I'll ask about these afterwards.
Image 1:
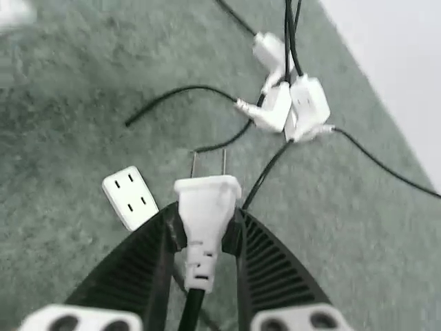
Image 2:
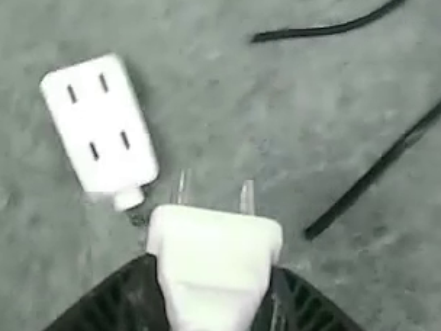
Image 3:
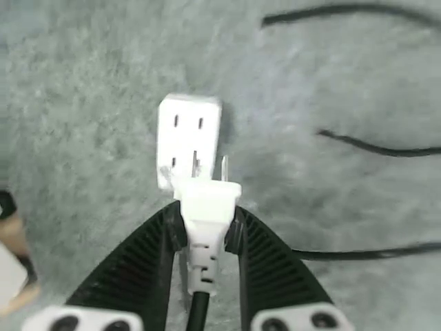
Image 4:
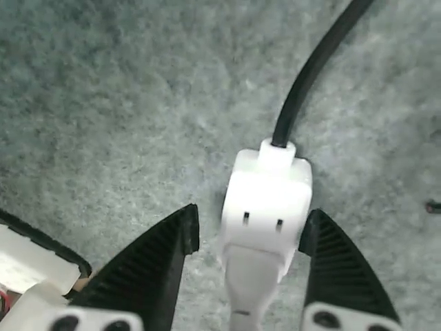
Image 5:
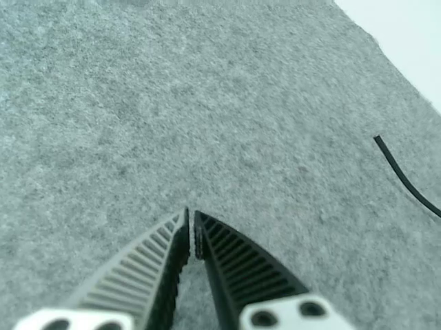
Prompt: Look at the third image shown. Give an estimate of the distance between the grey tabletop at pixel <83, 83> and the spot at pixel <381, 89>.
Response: 16.1 centimeters

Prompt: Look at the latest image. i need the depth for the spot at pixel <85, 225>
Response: 14.5 centimeters

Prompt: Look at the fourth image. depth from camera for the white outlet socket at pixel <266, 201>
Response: 12.8 centimeters

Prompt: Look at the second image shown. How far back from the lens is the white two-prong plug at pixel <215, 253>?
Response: 12.7 centimeters

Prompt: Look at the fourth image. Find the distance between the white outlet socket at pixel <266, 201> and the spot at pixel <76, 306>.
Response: 7.7 centimeters

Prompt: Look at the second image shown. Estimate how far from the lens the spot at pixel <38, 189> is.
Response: 26.0 centimeters

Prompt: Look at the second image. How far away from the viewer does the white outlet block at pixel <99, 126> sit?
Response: 24.4 centimeters

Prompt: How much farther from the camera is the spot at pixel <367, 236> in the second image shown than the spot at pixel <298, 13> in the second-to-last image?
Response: 20.2 centimeters

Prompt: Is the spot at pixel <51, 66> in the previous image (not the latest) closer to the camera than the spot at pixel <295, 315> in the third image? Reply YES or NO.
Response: NO

